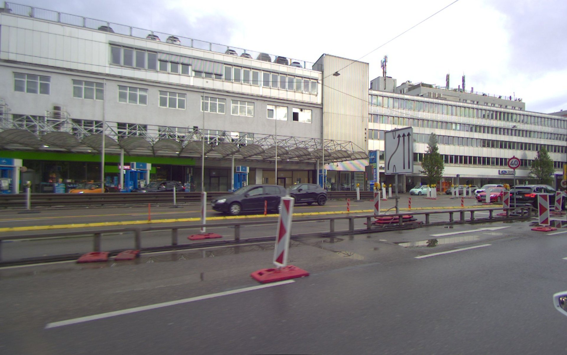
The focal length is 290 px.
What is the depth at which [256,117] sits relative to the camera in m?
37.4

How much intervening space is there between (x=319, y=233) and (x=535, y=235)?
639 centimetres

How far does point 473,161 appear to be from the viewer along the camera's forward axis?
6460cm

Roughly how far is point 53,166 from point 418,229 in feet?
127

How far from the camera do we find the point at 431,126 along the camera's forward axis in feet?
181

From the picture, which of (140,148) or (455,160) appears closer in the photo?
(140,148)

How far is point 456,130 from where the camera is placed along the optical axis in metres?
57.1

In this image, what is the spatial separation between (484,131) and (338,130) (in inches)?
1750

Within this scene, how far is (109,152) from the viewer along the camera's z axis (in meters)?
30.6

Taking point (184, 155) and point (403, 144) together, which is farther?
point (184, 155)

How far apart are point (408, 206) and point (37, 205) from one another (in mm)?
22877

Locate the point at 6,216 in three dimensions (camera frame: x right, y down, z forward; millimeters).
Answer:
(-11717, 1483, 12225)

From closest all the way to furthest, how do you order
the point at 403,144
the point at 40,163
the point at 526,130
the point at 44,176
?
1. the point at 403,144
2. the point at 40,163
3. the point at 44,176
4. the point at 526,130

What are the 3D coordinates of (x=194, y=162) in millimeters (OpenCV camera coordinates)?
(-10673, -1898, 33991)

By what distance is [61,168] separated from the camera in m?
29.2

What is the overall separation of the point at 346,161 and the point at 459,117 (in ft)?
120

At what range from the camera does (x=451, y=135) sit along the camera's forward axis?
187ft

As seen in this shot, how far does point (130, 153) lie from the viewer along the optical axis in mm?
31294

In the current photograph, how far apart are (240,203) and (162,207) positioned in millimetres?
5563

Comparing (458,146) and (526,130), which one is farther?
(526,130)

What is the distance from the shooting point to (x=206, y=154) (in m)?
30.0

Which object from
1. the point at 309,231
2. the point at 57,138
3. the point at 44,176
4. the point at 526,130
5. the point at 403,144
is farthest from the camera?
the point at 526,130

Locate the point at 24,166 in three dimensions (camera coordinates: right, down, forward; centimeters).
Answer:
(-2184, -107, 2427)
